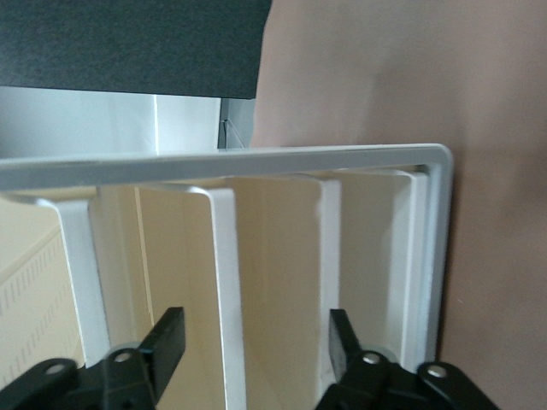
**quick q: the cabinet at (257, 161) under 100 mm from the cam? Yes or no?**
no

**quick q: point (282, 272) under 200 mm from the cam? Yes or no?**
no

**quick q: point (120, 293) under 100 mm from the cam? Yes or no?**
no

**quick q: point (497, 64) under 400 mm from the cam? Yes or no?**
yes

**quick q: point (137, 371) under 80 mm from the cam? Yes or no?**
no

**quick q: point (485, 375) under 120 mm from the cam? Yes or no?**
no

